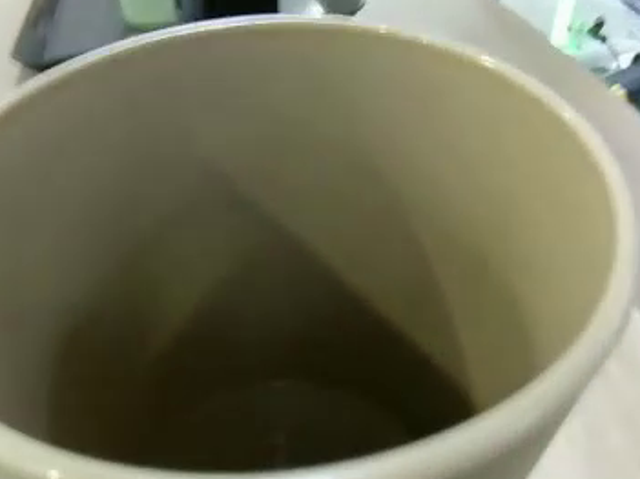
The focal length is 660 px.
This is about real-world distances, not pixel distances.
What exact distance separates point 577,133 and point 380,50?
33mm

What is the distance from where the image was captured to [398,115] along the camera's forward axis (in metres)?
0.100

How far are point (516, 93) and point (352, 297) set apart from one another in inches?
2.32

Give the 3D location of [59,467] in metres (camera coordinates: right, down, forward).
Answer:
(-0.020, 0.018, 0.047)

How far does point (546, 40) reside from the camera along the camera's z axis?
20.99 inches

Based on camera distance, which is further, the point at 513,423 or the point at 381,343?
the point at 381,343

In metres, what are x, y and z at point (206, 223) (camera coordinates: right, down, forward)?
(-0.020, -0.003, 0.119)

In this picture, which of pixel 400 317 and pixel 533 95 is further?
pixel 400 317

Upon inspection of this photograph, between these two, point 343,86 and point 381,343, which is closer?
point 343,86

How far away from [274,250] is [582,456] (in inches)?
6.08

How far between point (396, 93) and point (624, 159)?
0.347 m

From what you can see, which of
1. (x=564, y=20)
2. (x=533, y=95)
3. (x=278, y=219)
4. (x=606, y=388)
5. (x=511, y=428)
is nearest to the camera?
(x=511, y=428)

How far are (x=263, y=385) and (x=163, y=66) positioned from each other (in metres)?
0.080

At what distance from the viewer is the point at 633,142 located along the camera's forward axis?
405 millimetres

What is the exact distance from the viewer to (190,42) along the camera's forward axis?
9.7 cm

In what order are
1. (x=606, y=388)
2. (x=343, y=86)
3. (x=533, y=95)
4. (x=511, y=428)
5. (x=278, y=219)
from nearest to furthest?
1. (x=511, y=428)
2. (x=533, y=95)
3. (x=343, y=86)
4. (x=278, y=219)
5. (x=606, y=388)

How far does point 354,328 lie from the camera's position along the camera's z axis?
0.440 ft

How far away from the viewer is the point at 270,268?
128 millimetres

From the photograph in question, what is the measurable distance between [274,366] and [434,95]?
0.249ft

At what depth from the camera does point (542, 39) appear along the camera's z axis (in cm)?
53.7

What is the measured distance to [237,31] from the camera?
98 millimetres

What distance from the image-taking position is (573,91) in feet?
1.510

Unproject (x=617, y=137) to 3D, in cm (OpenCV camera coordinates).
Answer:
(19.9, -7.1, 41.1)
